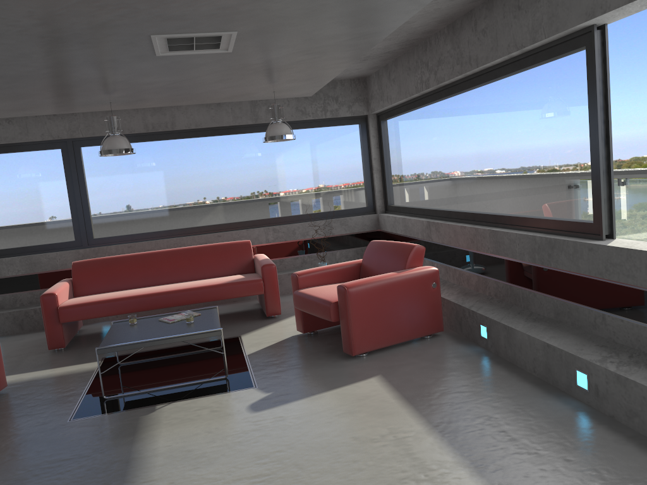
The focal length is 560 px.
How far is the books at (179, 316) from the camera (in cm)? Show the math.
Edges: (160, 321), (198, 312)
Physical size ~ 37.3 cm
Size in pixels = sqrt((198 - 160)**2 + (321 - 312)**2) = 39 px
Distance from the camera = focal length * physical size / size in pixels = 560 * 37.3 / 39 = 535.6 cm
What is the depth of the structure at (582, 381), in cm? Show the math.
Edges: (576, 370), (587, 390)
Physical size ~ 15.0 cm
Size in pixels = sqrt((587 - 576)**2 + (390 - 370)**2) = 23 px
Distance from the camera = focal length * physical size / size in pixels = 560 * 15.0 / 23 = 365.2 cm
